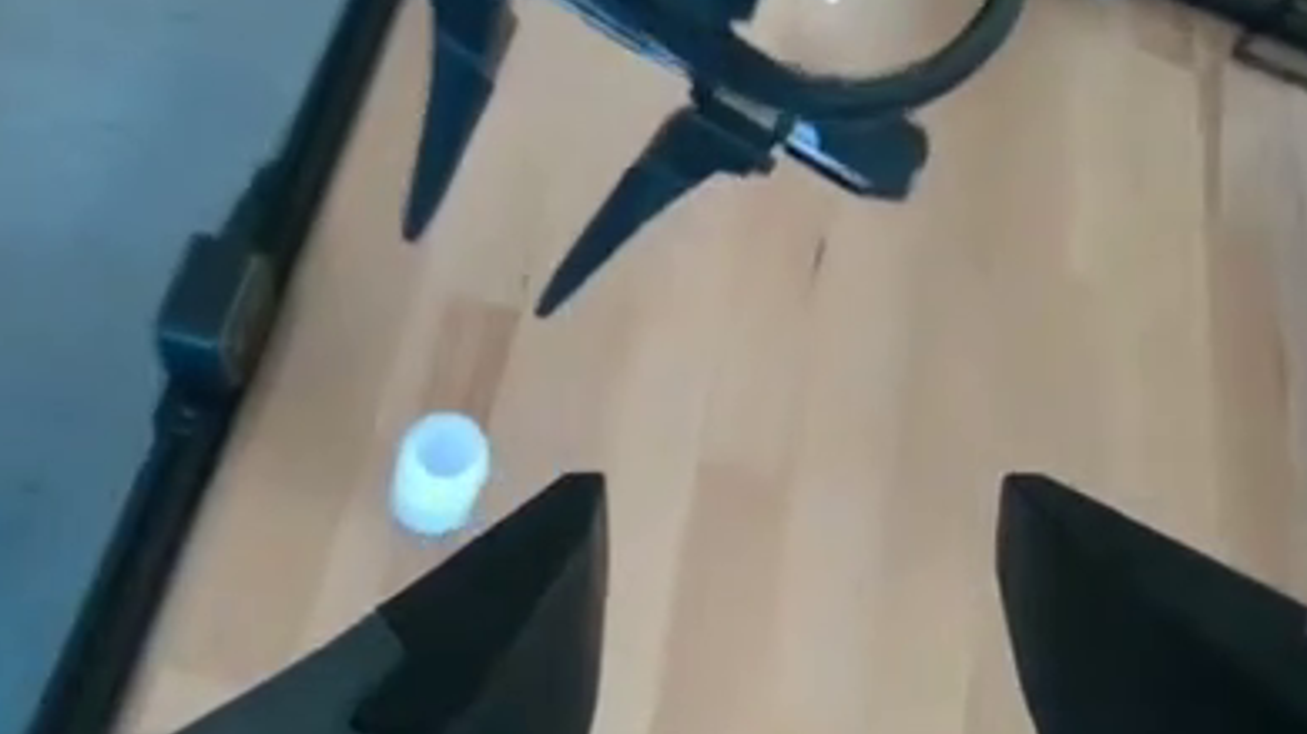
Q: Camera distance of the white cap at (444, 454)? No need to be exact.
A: That's 15 in.
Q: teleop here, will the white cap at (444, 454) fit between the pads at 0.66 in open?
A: no
